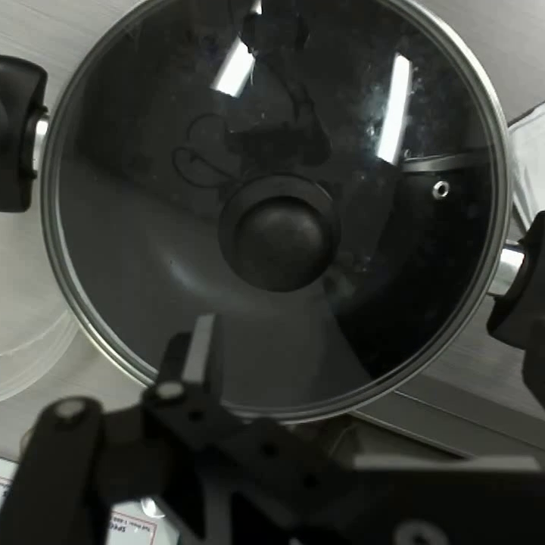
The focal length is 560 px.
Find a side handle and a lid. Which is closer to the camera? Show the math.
Side handle: at (6, 80), depth ≈ 28.0 cm
Lid: at (319, 220), depth ≈ 24.8 cm
Compare the depths: 24.8 < 28.0
Closer: lid
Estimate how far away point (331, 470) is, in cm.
8.9
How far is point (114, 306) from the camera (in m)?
0.307
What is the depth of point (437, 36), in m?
0.259
